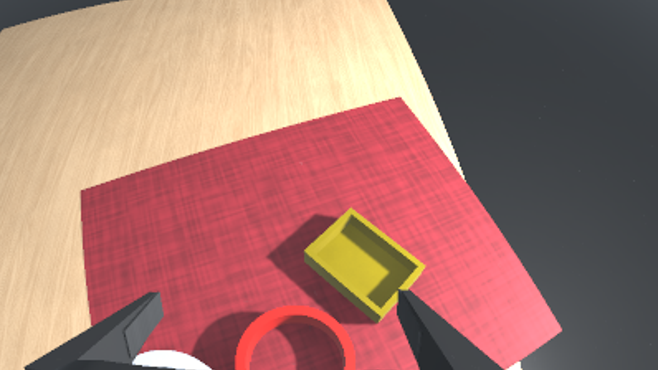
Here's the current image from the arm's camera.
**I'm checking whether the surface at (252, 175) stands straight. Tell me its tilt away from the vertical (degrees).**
90 degrees.

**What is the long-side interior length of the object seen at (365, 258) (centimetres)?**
8 centimeters.

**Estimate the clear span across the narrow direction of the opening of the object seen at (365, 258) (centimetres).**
5 centimeters.

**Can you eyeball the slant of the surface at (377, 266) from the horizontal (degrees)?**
0 degrees.

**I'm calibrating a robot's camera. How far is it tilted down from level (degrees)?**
54 degrees.

